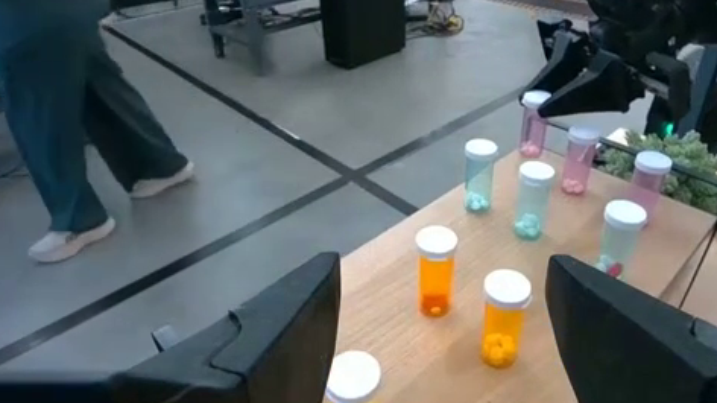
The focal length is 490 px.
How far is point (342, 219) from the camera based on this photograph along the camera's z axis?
6.706 feet

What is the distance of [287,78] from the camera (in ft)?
10.877

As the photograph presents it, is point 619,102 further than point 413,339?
Yes

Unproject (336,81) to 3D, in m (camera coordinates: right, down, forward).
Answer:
(-0.137, -0.784, 3.227)

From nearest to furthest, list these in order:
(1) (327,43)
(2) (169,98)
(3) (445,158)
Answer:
1. (3) (445,158)
2. (2) (169,98)
3. (1) (327,43)

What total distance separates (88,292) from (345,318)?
5.759ft

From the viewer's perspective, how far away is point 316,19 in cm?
357.3

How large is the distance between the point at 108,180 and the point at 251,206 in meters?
0.769

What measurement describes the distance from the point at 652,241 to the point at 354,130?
7.718 feet

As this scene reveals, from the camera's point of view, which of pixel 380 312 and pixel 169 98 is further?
pixel 169 98

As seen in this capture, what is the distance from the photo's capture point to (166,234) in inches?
80.65

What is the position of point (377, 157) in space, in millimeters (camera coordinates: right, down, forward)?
(98, -218, 2425)

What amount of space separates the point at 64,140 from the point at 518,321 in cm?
182.8

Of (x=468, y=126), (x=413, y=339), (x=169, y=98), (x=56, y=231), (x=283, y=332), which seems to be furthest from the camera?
(x=169, y=98)

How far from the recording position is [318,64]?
3497 mm

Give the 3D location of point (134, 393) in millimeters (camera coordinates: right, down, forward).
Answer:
(-16, 14, 38)

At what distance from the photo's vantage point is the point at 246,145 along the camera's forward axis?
2611 mm

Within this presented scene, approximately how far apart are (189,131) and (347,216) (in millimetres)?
1212

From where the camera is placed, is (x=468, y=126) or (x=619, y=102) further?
(x=468, y=126)

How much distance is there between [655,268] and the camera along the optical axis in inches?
13.90

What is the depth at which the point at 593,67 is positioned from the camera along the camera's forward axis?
16.29 inches

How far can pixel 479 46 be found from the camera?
3.618 m

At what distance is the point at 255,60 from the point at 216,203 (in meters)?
1.560
